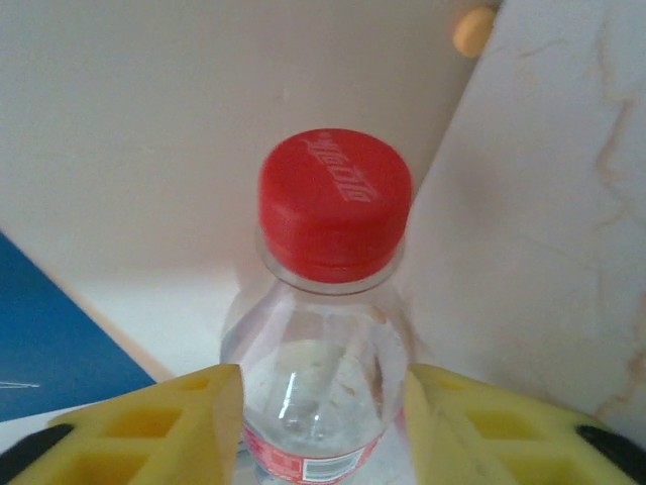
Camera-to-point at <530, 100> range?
I'd estimate 6.5 centimeters.

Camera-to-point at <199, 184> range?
I'd estimate 12.5 centimeters.

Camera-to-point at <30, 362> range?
I'd estimate 21.2 centimeters.

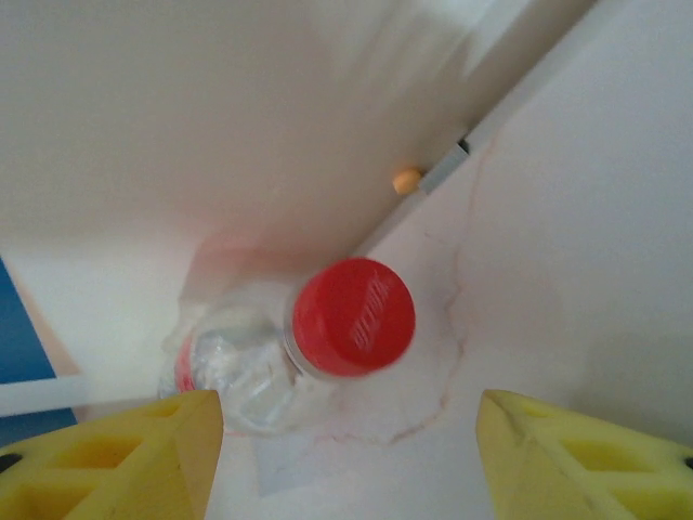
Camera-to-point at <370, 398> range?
I'd estimate 16.1 centimeters.

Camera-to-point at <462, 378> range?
I'd estimate 11.9 centimeters.

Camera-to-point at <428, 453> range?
I'd estimate 13.2 centimeters.

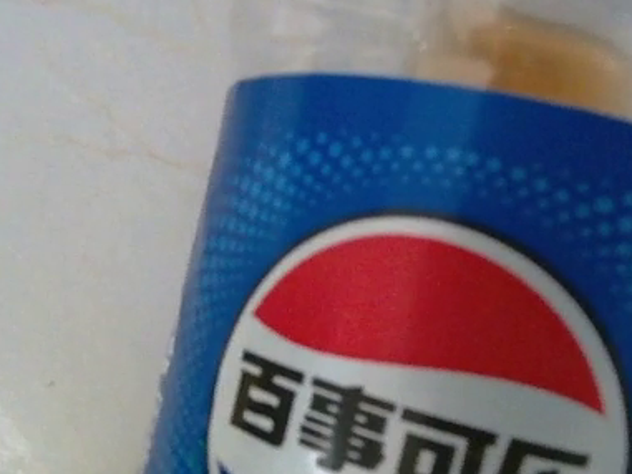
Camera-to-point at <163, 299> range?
I'd estimate 10.2 centimeters.

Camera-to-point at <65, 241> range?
I'd estimate 10.6 centimeters.

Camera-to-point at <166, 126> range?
I'd estimate 10.4 centimeters.

